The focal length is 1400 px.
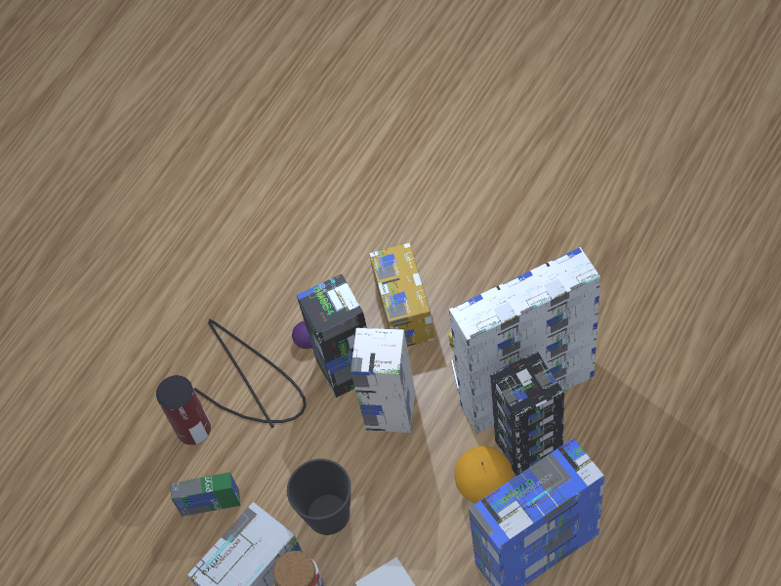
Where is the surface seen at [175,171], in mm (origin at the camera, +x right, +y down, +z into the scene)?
(-360, -203, 2349)

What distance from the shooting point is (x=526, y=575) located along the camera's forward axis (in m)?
1.906

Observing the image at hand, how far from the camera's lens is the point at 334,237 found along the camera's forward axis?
225.3 centimetres

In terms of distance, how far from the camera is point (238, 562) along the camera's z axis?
6.300ft

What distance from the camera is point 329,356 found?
2001 millimetres

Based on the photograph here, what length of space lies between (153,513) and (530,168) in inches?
31.97

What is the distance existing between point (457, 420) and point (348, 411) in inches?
6.47

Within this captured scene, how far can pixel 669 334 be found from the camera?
2.109 metres

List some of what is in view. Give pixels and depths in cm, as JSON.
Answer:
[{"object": "box", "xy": [538, 517], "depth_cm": 176.0}]

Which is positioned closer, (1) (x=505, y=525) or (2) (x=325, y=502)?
(1) (x=505, y=525)

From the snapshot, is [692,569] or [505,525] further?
[692,569]

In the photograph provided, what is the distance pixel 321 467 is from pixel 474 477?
0.215 metres

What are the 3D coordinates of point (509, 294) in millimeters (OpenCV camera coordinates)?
(155, 2, 1833)

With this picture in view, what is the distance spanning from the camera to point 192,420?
6.649 feet

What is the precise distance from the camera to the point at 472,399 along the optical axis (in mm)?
1969

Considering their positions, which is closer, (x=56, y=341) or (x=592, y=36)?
(x=56, y=341)

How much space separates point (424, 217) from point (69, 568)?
2.522 feet

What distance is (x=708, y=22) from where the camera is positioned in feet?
7.871
